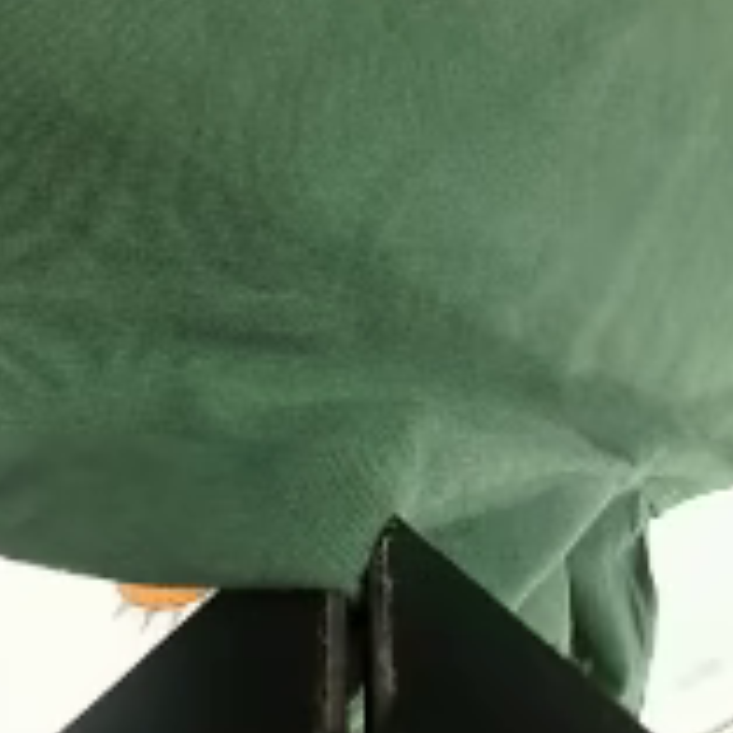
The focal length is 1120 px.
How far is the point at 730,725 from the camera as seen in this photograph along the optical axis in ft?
1.87

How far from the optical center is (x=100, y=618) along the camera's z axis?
217 mm

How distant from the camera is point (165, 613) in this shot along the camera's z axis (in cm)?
22.9

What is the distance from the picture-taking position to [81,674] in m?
0.22

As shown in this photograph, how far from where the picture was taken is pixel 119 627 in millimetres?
222
